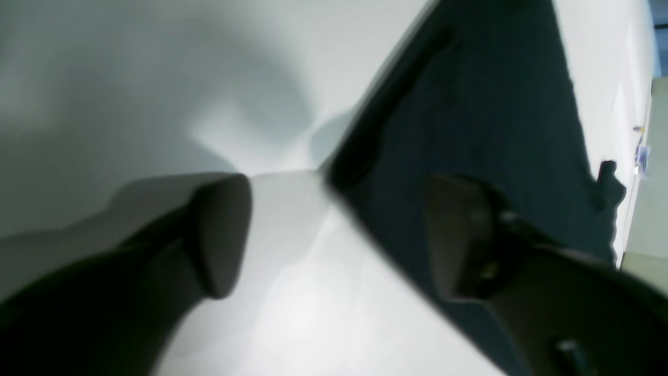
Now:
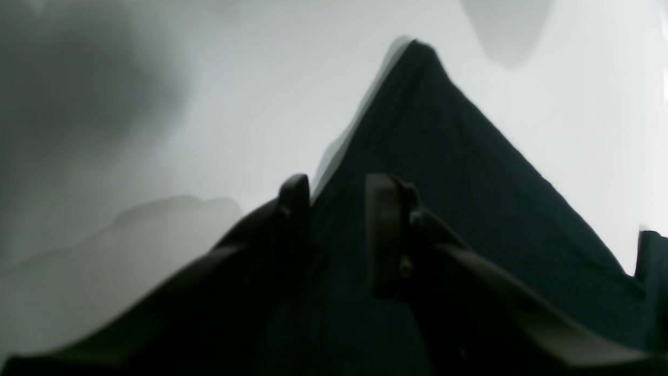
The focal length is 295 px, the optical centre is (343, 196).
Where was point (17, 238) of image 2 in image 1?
out of view
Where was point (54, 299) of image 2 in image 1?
out of view
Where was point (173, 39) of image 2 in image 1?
out of view
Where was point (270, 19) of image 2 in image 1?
out of view
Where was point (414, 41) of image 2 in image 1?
out of view
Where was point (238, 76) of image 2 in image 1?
out of view
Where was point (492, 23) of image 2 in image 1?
out of view
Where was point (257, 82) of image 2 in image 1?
out of view
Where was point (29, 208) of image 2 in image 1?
out of view
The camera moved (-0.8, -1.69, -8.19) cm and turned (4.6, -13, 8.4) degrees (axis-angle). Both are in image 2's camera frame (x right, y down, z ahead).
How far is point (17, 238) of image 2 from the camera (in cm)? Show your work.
Same point in image 1: out of view, so can't triangulate
Depth ~ 14.2 cm
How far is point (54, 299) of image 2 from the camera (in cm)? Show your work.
Same point in image 1: out of view, so can't triangulate
Depth ~ 14.4 cm
